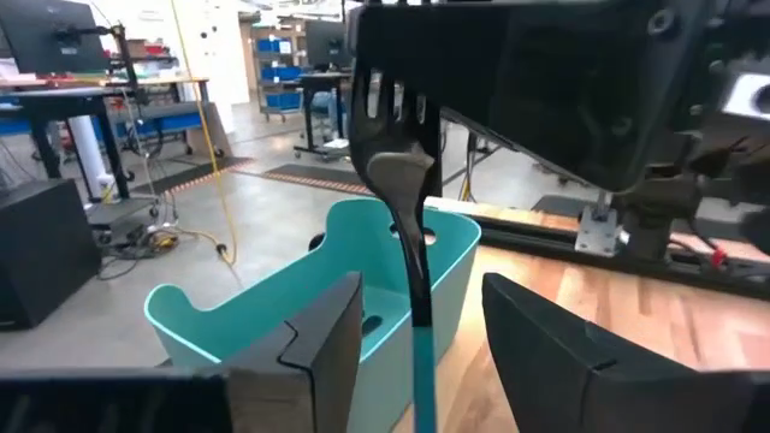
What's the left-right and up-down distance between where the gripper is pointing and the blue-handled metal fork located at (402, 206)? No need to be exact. 6 mm left / 20 mm up
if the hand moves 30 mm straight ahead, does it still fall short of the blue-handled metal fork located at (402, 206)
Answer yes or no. no
